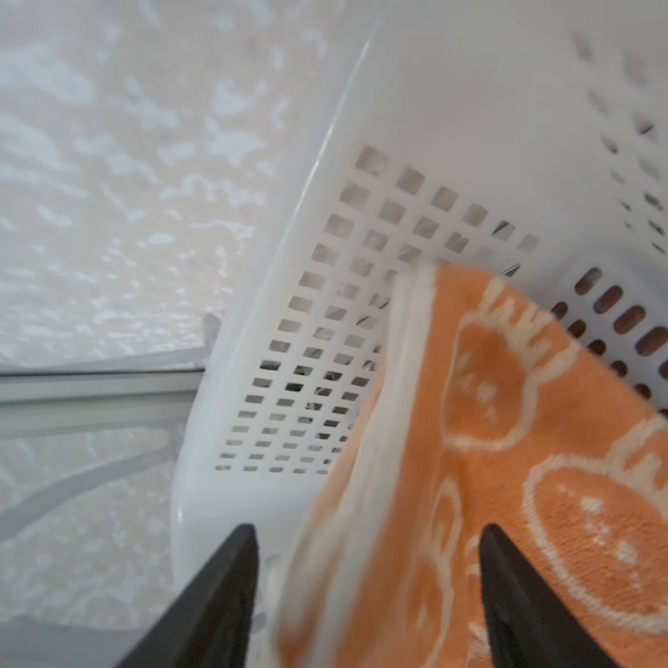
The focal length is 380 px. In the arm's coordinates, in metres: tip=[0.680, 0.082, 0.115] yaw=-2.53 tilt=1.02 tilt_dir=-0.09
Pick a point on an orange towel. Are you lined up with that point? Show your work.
Orange towel: pixel (560, 462)
Going straight down, the gripper lands at: (493, 503)
Gap right in the image: about 0.022 m
Gap up in the image: about 0.015 m
Image right, in the arm's axes = (cos(yaw), sin(yaw)) = (cos(-2.53), sin(-2.53)) = (-0.819, -0.574)
Image up, in the arm's axes = (-sin(yaw), cos(yaw)) = (0.574, -0.819)
Move = gap right * image right + gap up * image up = 0.022 * (-0.819, -0.574) + 0.015 * (0.574, -0.819) = (-0.009, -0.025) m
New position = tip + move = (0.680, 0.082) + (-0.009, -0.025) = (0.671, 0.057) m
Length of the move = sqrt((-0.009)^2 + (-0.025)^2) = 0.027 m
Lined up (within 0.02 m)? 0.027 >= 0.02, so no
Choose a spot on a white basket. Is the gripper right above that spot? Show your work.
White basket: pixel (278, 277)
Going straight down, the gripper lands at: (493, 503)
Gap right in the image: about -0.033 m
Gap up in the image: about 0.071 m
Image right, in the arm's axes = (cos(yaw), sin(yaw)) = (cos(-2.53), sin(-2.53)) = (-0.819, -0.574)
Image up, in the arm's axes = (-sin(yaw), cos(yaw)) = (0.574, -0.819)
Move = gap right * image right + gap up * image up = -0.033 * (-0.819, -0.574) + 0.071 * (0.574, -0.819) = (0.068, -0.039) m
New position = tip + move = (0.680, 0.082) + (0.068, -0.039) = (0.748, 0.043) m
Length of the move = sqrt(0.068^2 + (-0.039)^2) = 0.078 m
Lined up (within 0.02 m)? 0.078 >= 0.02, so no
